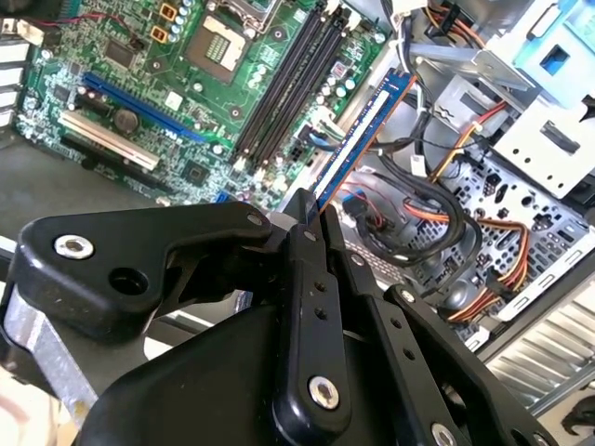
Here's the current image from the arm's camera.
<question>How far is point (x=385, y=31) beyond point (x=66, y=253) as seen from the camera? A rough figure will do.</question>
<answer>245 millimeters</answer>
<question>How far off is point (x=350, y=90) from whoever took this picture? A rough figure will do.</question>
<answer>327 millimeters</answer>
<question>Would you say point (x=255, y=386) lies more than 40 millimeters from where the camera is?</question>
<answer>yes</answer>
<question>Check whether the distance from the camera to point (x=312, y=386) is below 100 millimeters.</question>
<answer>yes</answer>
